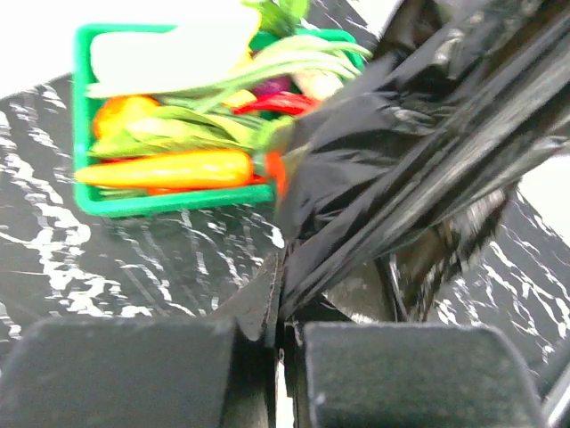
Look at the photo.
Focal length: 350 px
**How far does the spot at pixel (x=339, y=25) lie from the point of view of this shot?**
60.4 cm

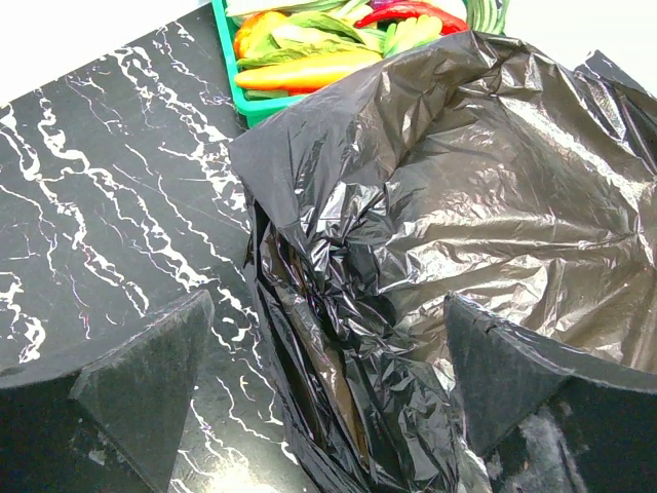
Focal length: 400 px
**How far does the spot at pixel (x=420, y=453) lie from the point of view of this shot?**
14.2 cm

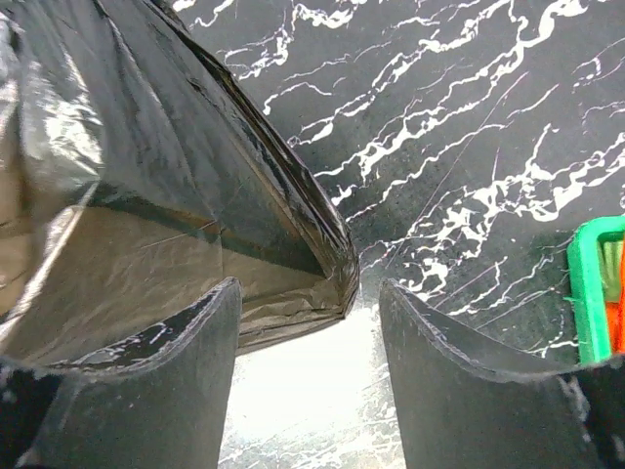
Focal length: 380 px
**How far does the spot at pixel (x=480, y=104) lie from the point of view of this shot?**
37.1 cm

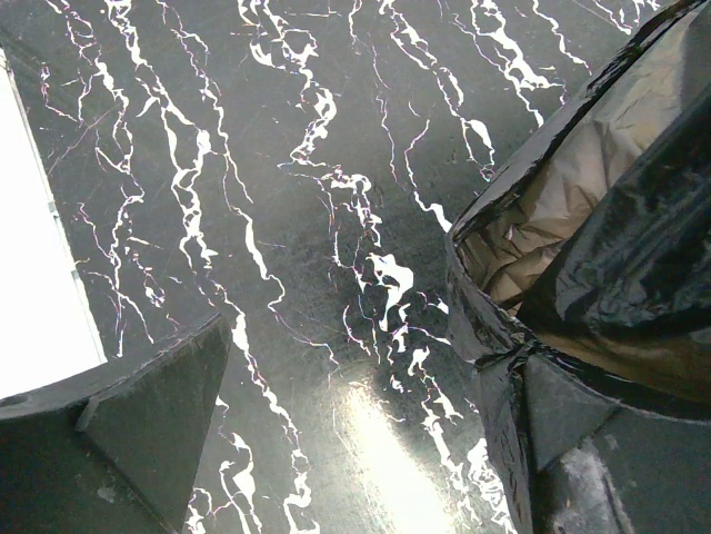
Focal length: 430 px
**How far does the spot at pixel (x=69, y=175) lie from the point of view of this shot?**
37.3 cm

